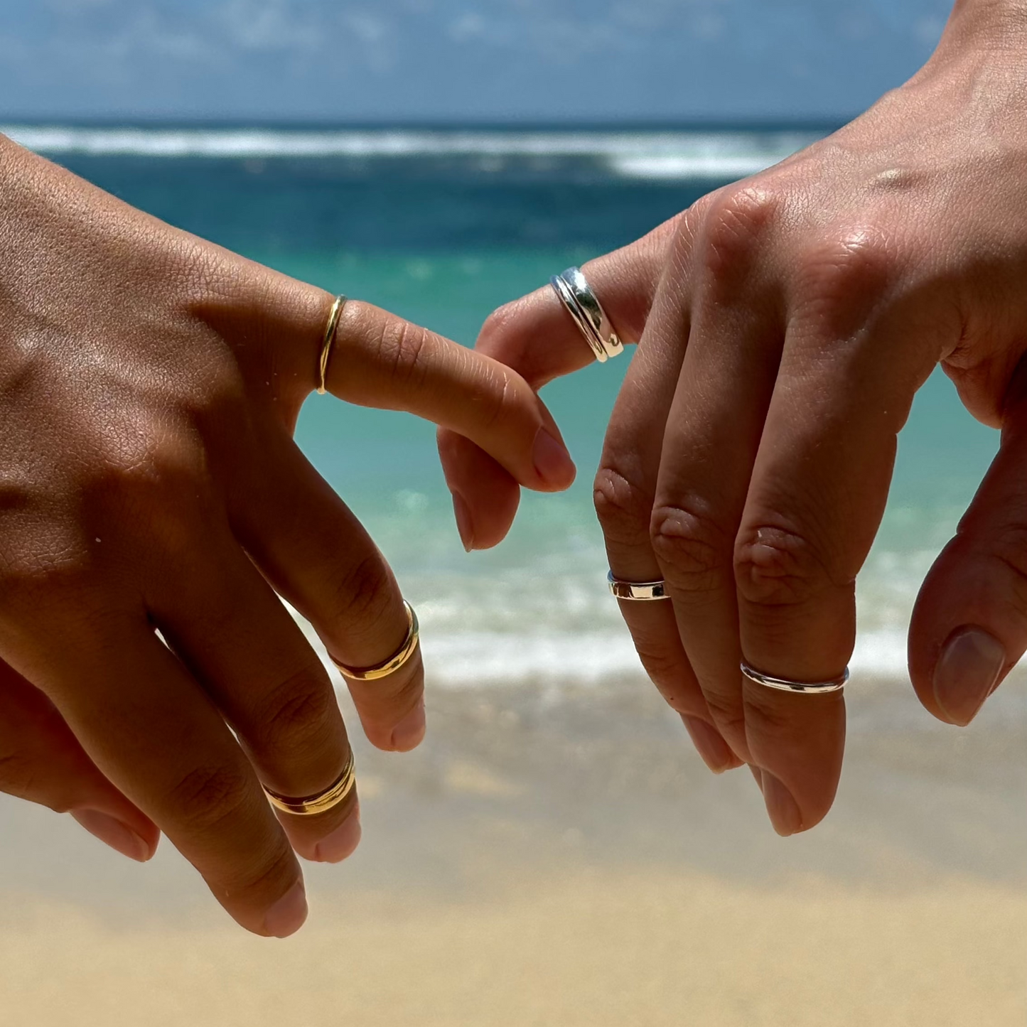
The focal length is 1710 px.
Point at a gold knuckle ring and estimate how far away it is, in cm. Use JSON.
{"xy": [329, 343], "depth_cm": 28.3}
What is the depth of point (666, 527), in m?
0.27
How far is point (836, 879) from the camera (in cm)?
34.7
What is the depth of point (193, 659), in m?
0.26
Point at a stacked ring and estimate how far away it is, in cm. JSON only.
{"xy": [588, 313], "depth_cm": 31.9}
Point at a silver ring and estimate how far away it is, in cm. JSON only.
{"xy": [796, 684], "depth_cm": 25.6}
